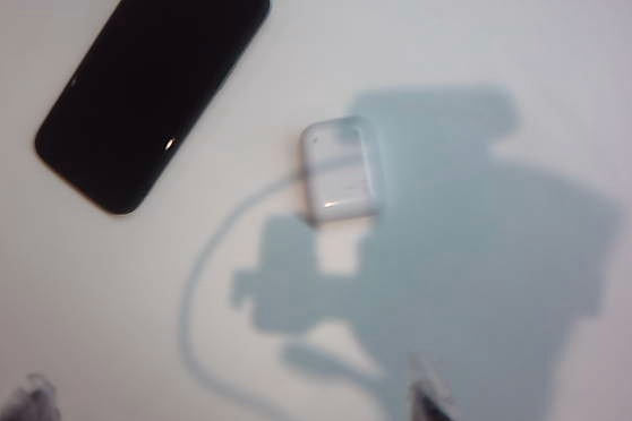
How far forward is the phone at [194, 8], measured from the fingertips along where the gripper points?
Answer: 25.9 cm
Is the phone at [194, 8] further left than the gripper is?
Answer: yes
